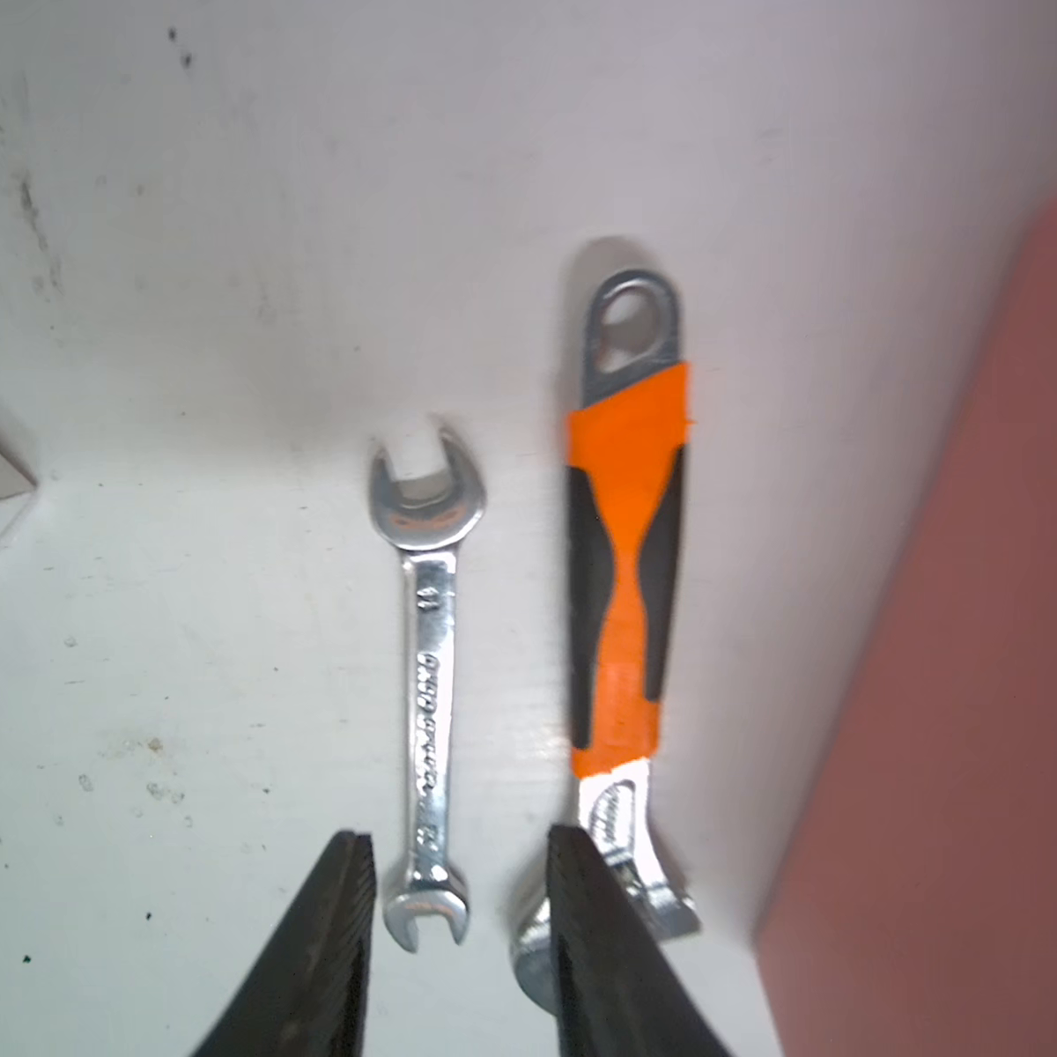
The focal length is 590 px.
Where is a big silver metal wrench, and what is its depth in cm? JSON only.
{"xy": [423, 526], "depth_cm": 15.7}
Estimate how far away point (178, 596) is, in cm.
16.5
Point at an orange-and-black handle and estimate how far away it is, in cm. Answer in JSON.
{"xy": [628, 427], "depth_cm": 13.5}
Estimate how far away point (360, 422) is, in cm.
15.1
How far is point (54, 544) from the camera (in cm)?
16.3
